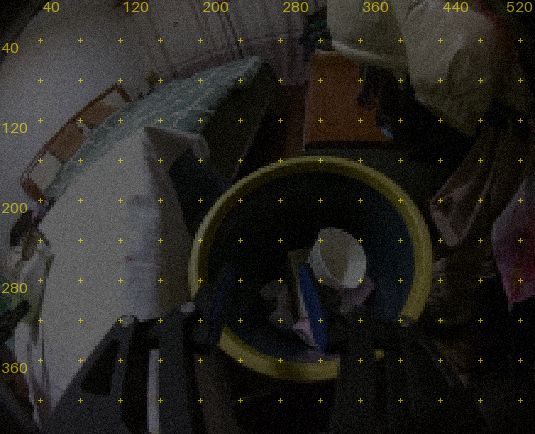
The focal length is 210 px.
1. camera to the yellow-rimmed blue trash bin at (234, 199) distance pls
24.3 centimetres.
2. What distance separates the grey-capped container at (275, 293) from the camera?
30.8 centimetres.
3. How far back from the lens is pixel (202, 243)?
20.9 centimetres.
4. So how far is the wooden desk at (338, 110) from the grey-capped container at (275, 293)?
56.4 centimetres.
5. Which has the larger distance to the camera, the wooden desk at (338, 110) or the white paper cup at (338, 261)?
The wooden desk.
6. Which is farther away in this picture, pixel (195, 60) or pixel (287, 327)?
Pixel (195, 60).
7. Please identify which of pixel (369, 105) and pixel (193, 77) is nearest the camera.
Pixel (369, 105).
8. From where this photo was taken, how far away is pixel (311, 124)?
53.7 centimetres.
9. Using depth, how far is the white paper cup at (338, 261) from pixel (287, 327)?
12.8 centimetres.
